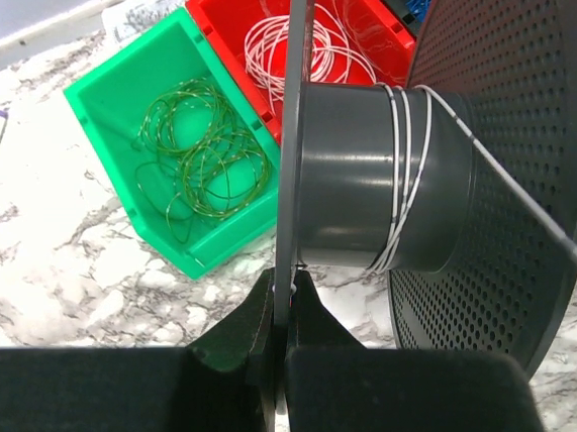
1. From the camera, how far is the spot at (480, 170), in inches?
~5.0 in
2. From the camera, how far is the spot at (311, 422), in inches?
~1.1 in
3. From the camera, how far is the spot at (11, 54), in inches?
~18.1 in
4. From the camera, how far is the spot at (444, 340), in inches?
~5.8 in
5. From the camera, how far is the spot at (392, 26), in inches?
~11.2 in
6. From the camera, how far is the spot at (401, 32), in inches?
~11.0 in
